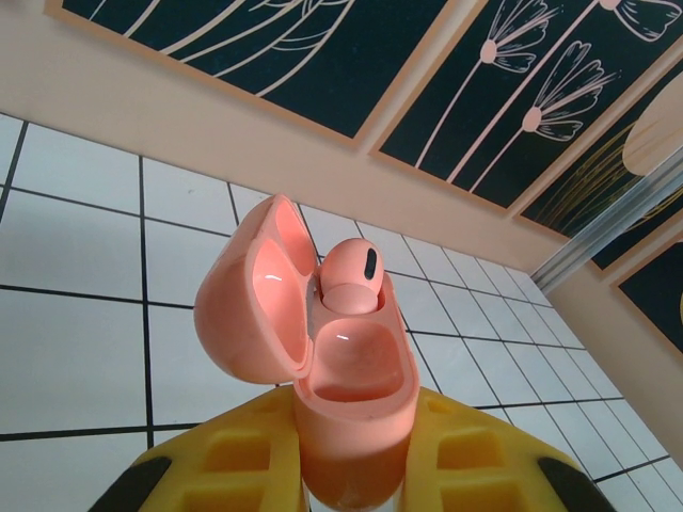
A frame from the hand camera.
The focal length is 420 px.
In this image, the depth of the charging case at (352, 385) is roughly 3.0 in.
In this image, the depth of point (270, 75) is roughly 17.0 in.
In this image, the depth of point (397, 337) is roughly 3.3 in.
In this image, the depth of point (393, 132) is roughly 21.1 in.
